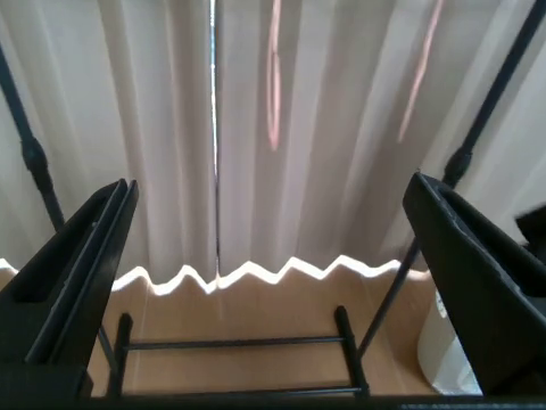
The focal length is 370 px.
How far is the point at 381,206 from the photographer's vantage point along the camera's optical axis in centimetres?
132.2

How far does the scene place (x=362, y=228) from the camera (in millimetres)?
1412

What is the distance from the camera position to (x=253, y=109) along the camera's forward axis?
3.276 ft

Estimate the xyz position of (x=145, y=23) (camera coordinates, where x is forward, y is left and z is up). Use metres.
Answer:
(0.801, 0.283, 0.401)

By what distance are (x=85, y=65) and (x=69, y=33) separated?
2.92 inches

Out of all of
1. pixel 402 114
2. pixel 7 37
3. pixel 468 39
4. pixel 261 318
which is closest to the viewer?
pixel 7 37

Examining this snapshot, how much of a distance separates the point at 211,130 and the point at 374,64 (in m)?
0.441

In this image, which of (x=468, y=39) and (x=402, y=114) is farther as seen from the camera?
(x=402, y=114)

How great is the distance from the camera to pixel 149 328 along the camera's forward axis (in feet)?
4.141

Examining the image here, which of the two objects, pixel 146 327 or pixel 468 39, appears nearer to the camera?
pixel 468 39

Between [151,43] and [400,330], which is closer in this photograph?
[151,43]

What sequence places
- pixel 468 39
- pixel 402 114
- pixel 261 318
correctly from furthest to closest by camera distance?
pixel 261 318 > pixel 402 114 > pixel 468 39

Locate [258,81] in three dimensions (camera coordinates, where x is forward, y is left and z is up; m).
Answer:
(0.949, 0.039, 0.314)

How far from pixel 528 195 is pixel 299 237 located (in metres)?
0.789

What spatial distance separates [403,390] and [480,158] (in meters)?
0.757

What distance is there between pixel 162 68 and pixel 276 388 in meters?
0.981

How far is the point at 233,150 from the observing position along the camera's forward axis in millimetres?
1046

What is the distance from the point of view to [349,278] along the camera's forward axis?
150.6cm

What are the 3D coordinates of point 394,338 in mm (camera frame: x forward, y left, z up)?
(1341, -418, -466)

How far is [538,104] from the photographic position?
1087 mm

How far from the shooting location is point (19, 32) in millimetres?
779

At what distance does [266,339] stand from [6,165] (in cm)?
96.3

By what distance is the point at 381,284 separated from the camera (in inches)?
59.00
